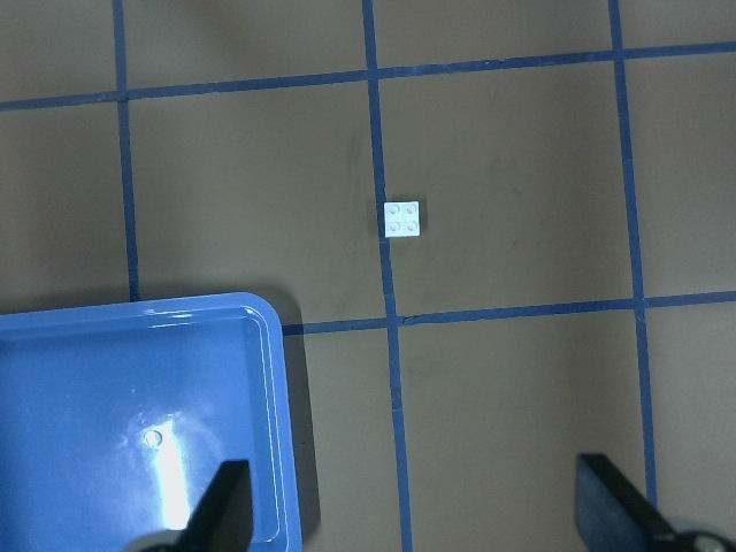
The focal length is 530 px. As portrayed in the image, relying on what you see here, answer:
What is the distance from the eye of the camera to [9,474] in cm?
51.4

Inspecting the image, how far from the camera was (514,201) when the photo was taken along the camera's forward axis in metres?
0.511

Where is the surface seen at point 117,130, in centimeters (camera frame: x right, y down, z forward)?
(-24.1, -14.1, 51.0)

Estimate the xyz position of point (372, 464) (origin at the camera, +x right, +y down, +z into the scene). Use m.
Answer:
(0.002, 0.180, 0.515)

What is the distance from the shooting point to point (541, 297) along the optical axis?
1.682 feet

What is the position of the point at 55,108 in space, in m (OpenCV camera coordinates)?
(-0.301, -0.162, 0.510)

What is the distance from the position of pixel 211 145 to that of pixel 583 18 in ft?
1.234

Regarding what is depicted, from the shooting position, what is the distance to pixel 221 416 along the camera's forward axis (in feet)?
1.682

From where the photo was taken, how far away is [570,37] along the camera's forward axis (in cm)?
50.9

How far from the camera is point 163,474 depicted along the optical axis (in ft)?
1.686

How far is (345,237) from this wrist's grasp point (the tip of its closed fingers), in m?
0.367

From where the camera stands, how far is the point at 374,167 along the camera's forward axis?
511 millimetres

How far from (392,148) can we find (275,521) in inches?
14.76

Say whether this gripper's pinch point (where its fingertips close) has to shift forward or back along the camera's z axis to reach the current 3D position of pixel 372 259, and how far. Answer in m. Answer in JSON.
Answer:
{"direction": "forward", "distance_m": 0.352}

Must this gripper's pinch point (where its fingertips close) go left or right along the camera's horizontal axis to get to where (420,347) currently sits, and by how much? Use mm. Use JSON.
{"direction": "right", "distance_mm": 37}

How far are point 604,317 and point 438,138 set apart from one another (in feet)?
0.769

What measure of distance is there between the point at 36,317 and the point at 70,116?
7.62 inches

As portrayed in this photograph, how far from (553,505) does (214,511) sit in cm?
48.1

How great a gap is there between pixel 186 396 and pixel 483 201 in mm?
340

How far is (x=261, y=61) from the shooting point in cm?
50.9

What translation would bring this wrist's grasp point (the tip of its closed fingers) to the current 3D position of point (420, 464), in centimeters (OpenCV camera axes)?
(3.7, 12.2, 35.5)

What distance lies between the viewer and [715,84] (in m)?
0.509
